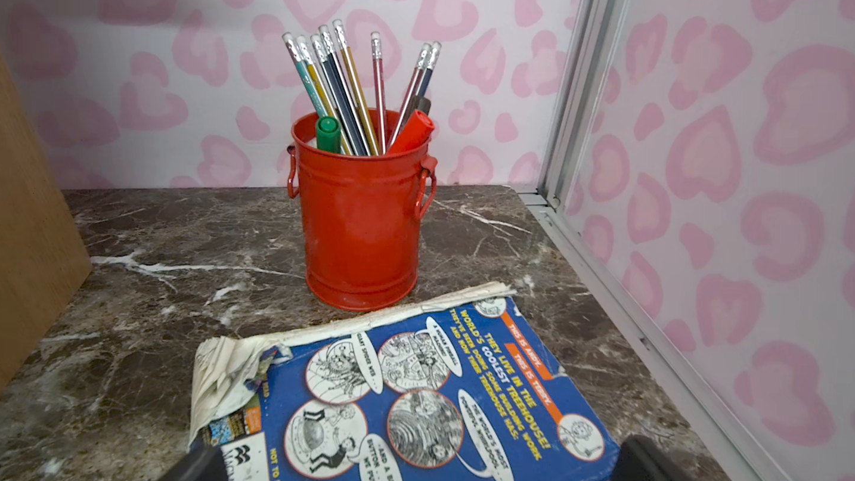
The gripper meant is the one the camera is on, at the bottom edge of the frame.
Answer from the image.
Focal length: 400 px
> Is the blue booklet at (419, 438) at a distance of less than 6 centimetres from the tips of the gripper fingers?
No.
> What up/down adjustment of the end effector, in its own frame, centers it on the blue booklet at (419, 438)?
Down 8.0 centimetres.
